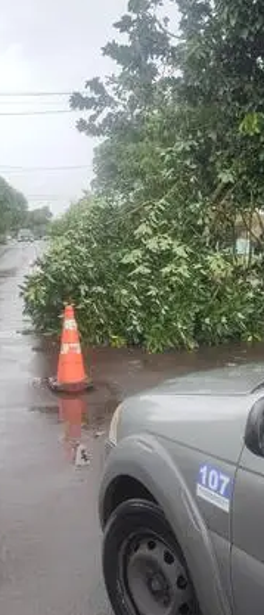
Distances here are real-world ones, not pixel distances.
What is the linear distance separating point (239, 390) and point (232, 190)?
5.81 m

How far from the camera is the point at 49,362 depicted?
9.70 meters

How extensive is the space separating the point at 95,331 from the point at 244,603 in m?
8.89

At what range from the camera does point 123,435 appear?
3142 millimetres

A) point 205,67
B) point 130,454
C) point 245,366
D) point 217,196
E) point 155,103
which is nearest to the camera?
point 130,454

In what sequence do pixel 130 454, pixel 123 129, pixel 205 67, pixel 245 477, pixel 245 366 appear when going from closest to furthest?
pixel 245 477
pixel 130 454
pixel 245 366
pixel 205 67
pixel 123 129

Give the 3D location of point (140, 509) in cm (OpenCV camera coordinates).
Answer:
(4, 80, 286)

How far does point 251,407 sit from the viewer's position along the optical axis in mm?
2329

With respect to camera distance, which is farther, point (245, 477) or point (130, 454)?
point (130, 454)

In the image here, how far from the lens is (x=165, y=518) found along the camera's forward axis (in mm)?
2717

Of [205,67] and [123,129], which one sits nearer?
[205,67]

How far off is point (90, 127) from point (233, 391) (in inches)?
642

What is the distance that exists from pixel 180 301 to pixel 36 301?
237 cm

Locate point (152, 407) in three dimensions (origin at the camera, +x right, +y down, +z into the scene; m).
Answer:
(0.09, 0.42, 3.03)

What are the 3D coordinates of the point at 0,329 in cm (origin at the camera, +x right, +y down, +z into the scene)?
(-230, 39, 1280)

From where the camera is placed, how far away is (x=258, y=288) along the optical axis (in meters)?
11.3

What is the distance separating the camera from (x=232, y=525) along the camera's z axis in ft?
7.72

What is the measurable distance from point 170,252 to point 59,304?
76.6 inches

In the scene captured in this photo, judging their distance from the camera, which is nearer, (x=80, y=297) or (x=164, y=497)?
(x=164, y=497)

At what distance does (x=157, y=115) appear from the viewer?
1097 cm

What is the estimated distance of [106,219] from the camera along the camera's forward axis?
40.9ft

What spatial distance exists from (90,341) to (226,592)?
874 centimetres

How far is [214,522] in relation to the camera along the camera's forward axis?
8.05ft
